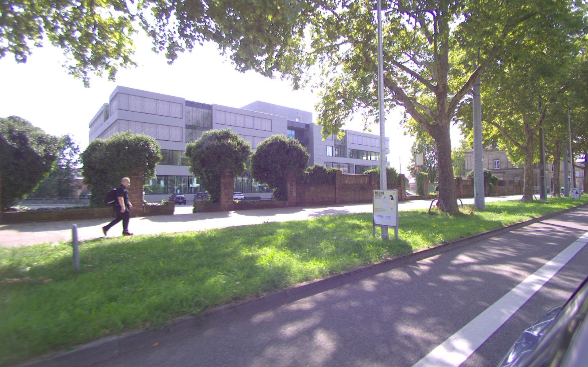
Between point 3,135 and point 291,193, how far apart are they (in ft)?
45.2

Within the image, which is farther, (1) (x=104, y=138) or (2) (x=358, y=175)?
(2) (x=358, y=175)

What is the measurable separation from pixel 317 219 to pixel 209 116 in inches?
1821

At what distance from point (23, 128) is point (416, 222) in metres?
14.7

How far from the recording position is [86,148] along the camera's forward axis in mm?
13514

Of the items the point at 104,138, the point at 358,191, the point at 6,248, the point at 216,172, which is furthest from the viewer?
the point at 358,191

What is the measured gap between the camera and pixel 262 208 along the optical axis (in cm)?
1750

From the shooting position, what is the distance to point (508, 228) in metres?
9.98

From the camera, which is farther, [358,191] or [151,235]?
[358,191]

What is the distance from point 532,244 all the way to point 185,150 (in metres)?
15.6

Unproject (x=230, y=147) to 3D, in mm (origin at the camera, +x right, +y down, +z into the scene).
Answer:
(-3258, -1685, 16584)

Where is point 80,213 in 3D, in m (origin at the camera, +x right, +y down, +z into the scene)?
(-8.52, 1.31, 12.34)

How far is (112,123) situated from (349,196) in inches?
1580

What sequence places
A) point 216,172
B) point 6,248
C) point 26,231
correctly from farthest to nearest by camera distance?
point 216,172
point 26,231
point 6,248

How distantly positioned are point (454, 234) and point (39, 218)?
14.3 meters

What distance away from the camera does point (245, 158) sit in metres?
17.9

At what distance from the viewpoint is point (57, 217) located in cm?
1190

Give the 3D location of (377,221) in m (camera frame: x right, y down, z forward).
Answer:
(2.18, 1.00, 7.57)

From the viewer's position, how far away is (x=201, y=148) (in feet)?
53.8

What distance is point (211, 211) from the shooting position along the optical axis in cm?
1570

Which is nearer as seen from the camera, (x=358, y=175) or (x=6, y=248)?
(x=6, y=248)

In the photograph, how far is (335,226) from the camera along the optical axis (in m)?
9.08

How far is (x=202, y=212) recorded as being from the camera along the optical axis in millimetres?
15146
